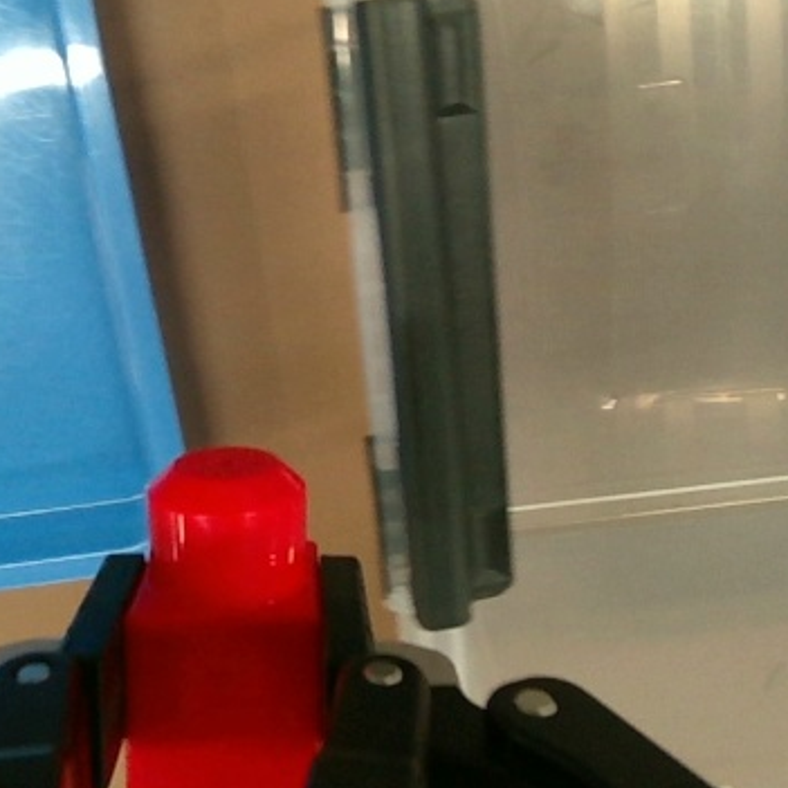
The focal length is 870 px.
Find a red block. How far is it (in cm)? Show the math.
Position in the image: (218, 663)
Edges: (126, 640), (322, 640)
Apparent size = 322 - 126 = 196 px
Physical size ≈ 3.1 cm
Distance = focal length · physical size / apparent size = 870 · 3.1 / 196 = 13.8 cm
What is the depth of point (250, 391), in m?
0.422
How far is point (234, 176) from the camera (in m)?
0.393
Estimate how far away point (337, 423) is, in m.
0.426
